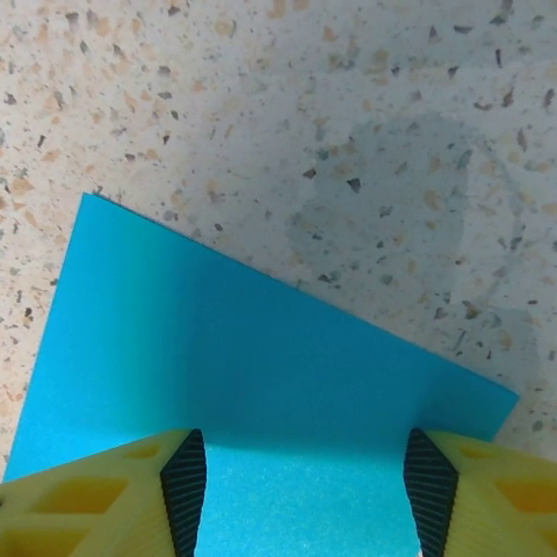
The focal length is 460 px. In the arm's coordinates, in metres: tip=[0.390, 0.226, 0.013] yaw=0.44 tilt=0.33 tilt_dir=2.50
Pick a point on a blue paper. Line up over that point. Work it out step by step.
Blue paper: at (168, 335)
Spot straight below the gripper: (310, 443)
Error right in the image ≈ -0.029 m
Error up in the image ≈ 0.023 m
Image right, in the arm's axes = (cos(yaw), sin(yaw)) = (cos(0.44), sin(0.44)) = (0.905, 0.426)
Image up, in the arm's axes = (-sin(yaw), cos(yaw)) = (-0.426, 0.905)
Move = error right × image right + error up × image up = -0.029 × (0.905, 0.426) + 0.023 × (-0.426, 0.905) = (-0.036, 0.008) m
New position = tip + move = (0.390, 0.226) + (-0.036, 0.008) = (0.354, 0.234) m
Length of the move = √((-0.036)² + 0.008²) = 0.037 m
Lined up to begin with (within 0.02 m)? 0.037 ≥ 0.02, so no
